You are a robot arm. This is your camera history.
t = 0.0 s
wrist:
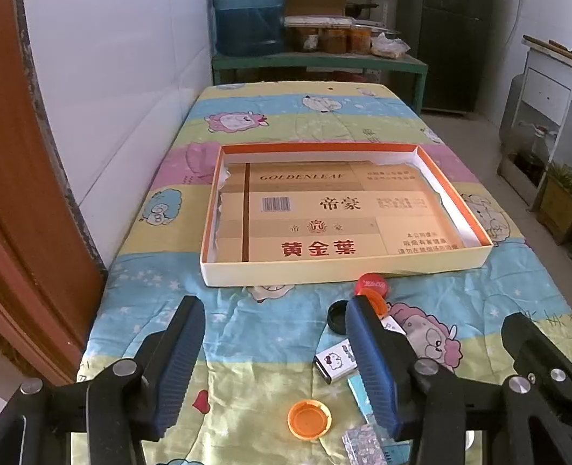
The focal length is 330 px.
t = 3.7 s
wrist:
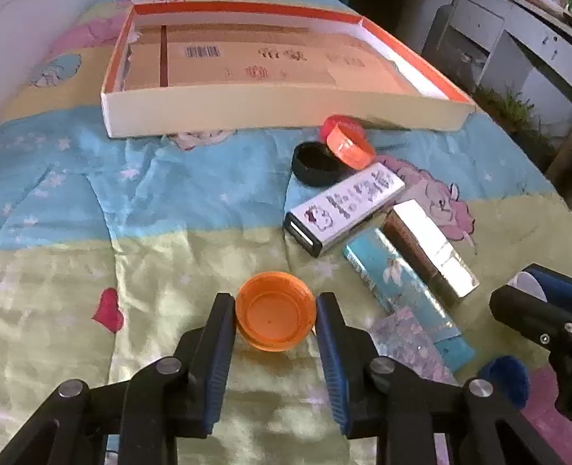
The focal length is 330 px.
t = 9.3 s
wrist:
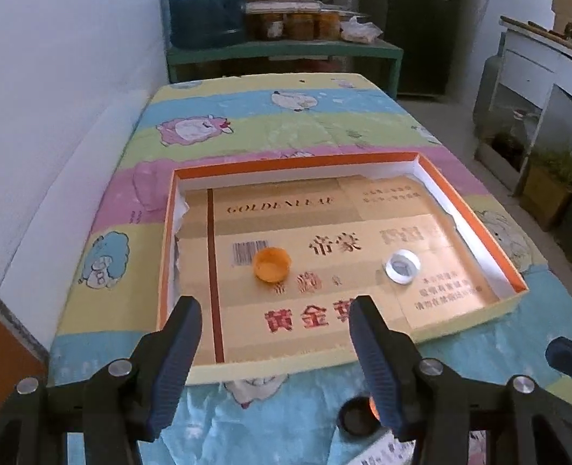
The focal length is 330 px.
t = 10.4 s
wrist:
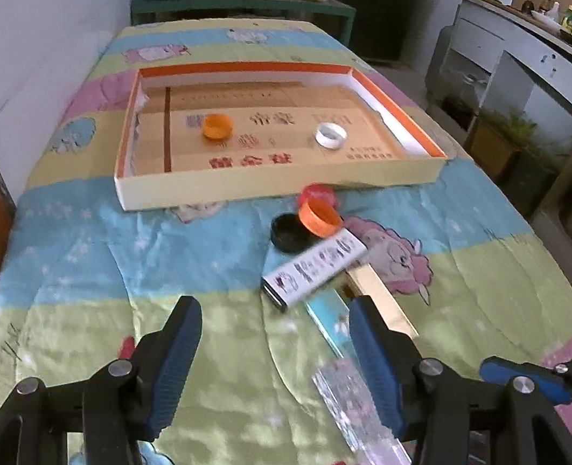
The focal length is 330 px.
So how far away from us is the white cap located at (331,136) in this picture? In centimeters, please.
33.6
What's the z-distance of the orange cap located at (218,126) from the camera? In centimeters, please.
30.8
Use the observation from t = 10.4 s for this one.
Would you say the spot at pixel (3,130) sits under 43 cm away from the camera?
yes
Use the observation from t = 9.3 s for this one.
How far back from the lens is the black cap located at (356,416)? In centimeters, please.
18.6
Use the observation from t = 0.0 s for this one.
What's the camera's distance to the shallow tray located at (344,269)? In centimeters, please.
29.9
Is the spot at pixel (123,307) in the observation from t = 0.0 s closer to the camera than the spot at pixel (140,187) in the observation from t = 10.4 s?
no
